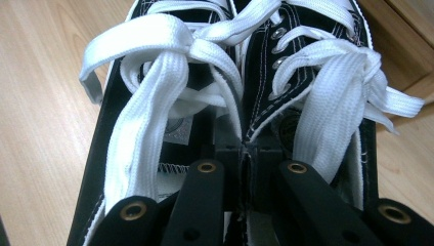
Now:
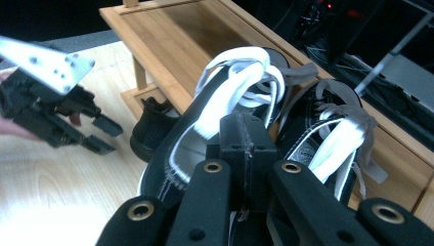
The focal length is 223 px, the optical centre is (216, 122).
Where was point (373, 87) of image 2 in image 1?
out of view
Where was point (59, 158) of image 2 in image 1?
out of view
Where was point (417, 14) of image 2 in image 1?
out of view
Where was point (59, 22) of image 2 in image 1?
out of view
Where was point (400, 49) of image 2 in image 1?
out of view
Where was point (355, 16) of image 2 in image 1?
out of view
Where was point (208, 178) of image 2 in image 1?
on the gripper
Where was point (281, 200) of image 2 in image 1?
on the gripper
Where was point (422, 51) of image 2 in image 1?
out of view
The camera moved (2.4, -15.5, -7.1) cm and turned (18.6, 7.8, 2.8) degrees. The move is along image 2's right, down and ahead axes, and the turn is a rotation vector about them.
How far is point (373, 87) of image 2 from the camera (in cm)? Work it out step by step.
In image 1: out of view, so can't triangulate
Depth by eye ≈ 169.3 cm
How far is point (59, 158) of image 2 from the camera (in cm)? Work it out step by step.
In image 1: out of view, so can't triangulate
Depth by eye ≈ 37.5 cm
